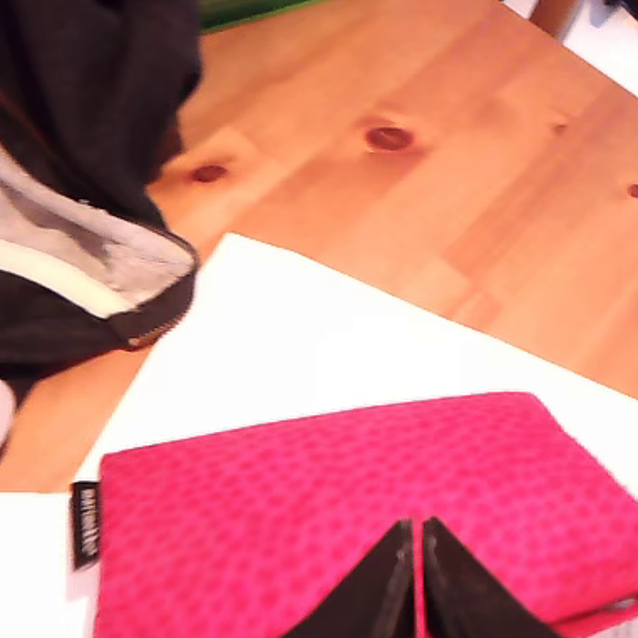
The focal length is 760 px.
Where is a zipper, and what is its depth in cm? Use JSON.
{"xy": [618, 605], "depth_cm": 25.4}
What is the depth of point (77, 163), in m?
0.339
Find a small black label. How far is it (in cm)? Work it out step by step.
Pixel: (84, 523)
Edges: (86, 481), (86, 565)
Size in pixels = 565 - 481 = 84 px
Physical size: about 3.4 cm
Distance = focal length * physical size / size in pixels = 760 * 3.4 / 84 = 30.8 cm
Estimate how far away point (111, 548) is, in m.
0.276
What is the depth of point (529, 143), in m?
0.464
